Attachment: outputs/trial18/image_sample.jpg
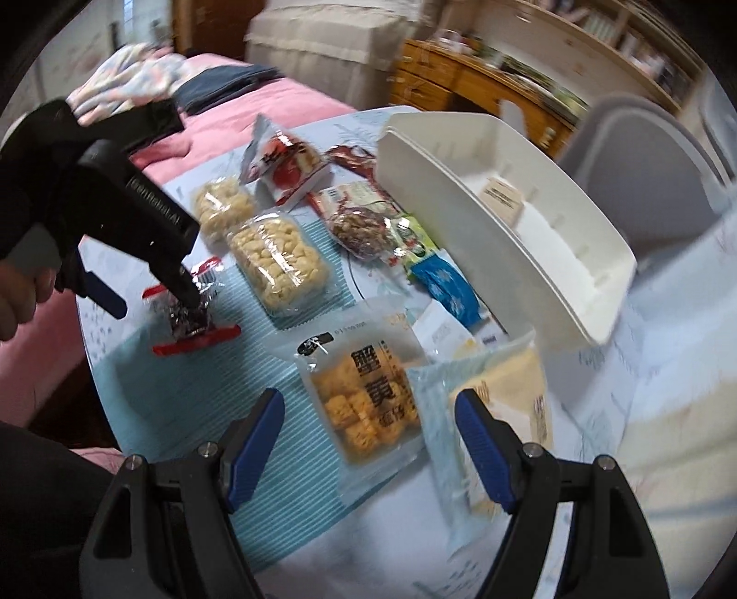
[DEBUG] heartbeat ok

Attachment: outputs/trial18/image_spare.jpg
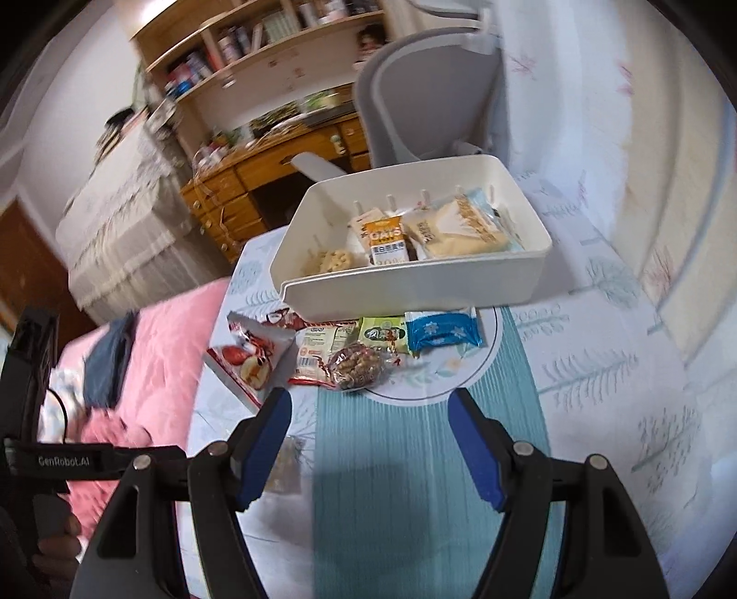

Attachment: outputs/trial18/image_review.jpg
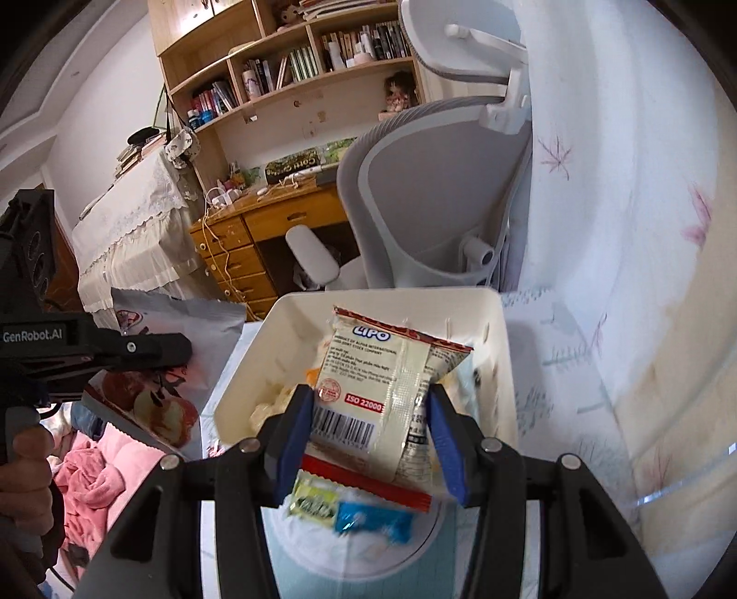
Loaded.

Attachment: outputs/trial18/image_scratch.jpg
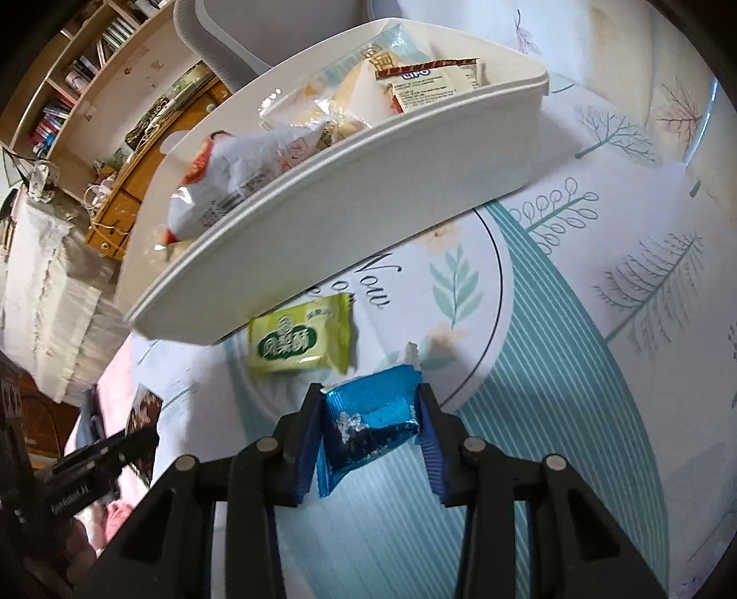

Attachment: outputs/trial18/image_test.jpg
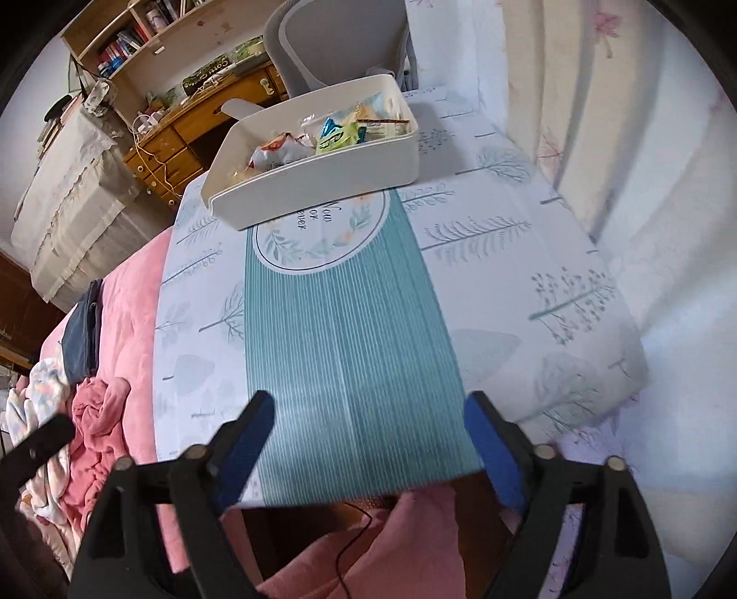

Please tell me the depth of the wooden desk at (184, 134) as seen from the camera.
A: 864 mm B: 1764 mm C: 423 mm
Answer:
A
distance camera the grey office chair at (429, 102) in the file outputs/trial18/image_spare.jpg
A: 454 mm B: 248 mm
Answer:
A
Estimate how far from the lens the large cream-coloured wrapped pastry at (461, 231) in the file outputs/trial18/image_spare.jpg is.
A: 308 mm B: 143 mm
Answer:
A
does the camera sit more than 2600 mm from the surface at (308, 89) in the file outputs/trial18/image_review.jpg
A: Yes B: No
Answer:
B
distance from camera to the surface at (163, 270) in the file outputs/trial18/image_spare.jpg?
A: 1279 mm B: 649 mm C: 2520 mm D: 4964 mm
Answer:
A
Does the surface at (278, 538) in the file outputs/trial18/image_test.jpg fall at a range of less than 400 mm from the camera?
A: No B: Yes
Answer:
A
